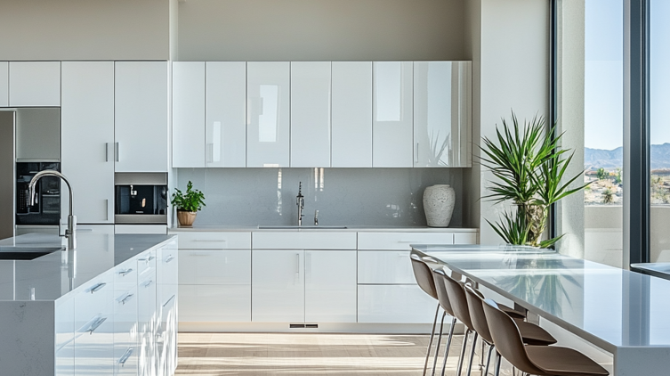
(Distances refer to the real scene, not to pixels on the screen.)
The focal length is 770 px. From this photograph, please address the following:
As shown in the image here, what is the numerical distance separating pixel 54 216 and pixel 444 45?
11.9ft

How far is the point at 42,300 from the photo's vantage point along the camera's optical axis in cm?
224

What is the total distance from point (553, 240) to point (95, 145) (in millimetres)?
3639

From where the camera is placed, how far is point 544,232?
6.23 meters

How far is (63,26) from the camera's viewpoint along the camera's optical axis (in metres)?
6.18

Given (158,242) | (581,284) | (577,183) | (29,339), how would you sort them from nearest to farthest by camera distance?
(29,339), (581,284), (158,242), (577,183)

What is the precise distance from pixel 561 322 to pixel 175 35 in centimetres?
519

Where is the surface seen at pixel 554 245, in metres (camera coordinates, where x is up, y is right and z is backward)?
(-0.44, 1.71, -6.12)

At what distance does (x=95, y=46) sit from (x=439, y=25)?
296 cm

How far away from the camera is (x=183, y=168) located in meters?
6.80

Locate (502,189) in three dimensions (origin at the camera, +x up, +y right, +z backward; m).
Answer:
(-0.01, 1.20, -5.61)

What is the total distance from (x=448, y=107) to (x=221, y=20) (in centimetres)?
214

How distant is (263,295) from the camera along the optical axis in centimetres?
623

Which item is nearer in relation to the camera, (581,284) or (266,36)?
(581,284)

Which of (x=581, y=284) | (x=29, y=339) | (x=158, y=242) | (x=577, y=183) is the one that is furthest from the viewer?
(x=577, y=183)

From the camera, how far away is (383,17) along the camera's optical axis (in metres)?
6.82

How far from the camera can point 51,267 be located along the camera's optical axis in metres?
2.95

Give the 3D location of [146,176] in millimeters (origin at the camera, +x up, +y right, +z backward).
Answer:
(94, -1567, -6357)

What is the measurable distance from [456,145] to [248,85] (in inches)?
71.1

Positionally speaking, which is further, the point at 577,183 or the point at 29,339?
the point at 577,183

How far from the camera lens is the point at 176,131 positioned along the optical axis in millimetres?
6444

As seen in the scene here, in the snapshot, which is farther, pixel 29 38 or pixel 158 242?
pixel 29 38

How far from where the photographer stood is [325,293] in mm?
6250
